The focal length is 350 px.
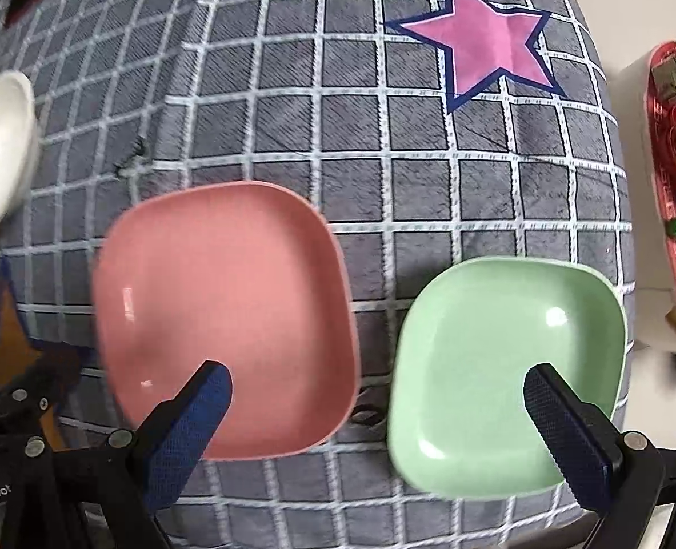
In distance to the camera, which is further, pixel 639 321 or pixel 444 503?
pixel 639 321

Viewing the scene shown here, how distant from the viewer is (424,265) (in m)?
0.188

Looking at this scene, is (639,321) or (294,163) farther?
(639,321)

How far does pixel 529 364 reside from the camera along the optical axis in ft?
0.607

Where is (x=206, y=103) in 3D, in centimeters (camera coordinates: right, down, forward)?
(-8.4, -10.4, 18.9)

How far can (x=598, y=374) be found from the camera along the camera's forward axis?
172mm

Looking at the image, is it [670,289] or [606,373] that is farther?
[670,289]

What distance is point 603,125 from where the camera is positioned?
7.11 inches

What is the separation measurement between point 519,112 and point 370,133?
9.9 cm

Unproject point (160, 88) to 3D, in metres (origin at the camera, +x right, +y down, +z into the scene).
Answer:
(-0.120, -0.119, 0.187)

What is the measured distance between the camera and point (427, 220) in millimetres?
188

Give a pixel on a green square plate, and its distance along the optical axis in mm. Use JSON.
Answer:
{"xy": [509, 376], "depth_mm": 185}

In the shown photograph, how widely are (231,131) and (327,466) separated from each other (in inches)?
8.09

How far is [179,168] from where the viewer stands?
0.618ft

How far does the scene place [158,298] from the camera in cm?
18.5

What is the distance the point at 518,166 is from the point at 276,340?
0.174 m

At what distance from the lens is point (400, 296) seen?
189 mm

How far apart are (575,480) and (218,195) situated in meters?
0.194
